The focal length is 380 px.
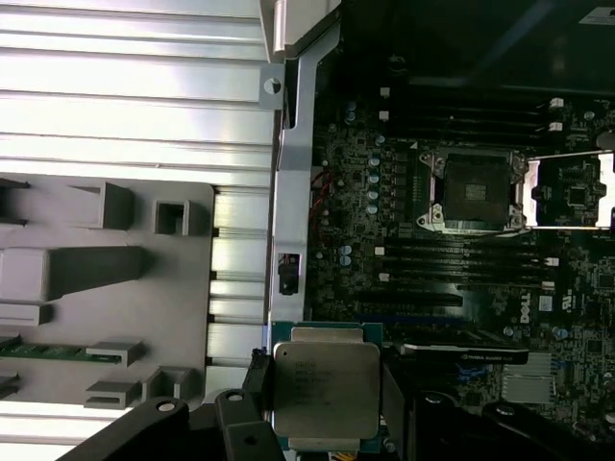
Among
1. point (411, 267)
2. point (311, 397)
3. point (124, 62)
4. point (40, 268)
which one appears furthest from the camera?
point (124, 62)

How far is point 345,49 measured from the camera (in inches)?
11.08

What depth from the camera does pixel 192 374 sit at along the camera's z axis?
1.124 feet

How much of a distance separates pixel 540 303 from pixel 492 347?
106 mm

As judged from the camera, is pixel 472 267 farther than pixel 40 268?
Yes

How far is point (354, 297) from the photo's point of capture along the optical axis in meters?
0.33

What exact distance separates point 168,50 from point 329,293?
27.0cm

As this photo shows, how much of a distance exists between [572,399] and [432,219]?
20.3 centimetres

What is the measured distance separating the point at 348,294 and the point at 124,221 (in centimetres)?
20.9

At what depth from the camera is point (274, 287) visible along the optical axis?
18.3 cm

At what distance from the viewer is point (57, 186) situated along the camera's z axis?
345 mm

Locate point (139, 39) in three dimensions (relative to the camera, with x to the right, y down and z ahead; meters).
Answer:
(-0.156, -0.186, 0.354)

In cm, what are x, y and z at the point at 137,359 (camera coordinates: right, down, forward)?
(-15.2, 11.1, 34.3)

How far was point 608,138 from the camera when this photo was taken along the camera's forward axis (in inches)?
13.03

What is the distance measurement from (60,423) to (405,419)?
0.37 m

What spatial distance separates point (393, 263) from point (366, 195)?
2.51 inches

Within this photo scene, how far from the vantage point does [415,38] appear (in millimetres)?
266

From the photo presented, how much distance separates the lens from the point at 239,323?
13.80 inches

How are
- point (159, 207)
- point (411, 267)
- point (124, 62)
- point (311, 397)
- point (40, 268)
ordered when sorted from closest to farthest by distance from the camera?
1. point (311, 397)
2. point (40, 268)
3. point (159, 207)
4. point (411, 267)
5. point (124, 62)

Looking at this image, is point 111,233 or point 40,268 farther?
point 111,233

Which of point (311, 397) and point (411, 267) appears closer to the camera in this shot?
point (311, 397)

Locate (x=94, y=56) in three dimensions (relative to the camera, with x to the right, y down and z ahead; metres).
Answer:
(-0.198, -0.171, 0.354)

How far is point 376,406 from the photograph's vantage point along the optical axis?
0.496ft
